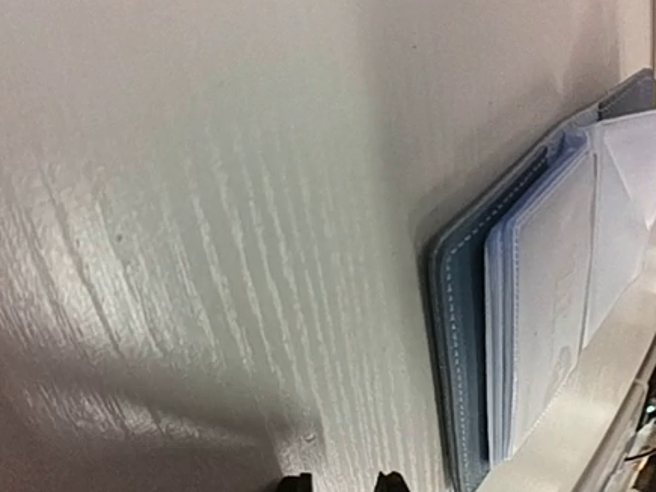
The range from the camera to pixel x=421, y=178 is 10.4 cm.
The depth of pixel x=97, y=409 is 6.5 cm.
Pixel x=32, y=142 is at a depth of 5.1 cm.
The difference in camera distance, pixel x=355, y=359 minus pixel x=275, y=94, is 2.9 cm.
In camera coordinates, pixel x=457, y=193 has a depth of 11.5 cm.
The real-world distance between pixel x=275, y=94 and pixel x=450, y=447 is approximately 11.9 cm.
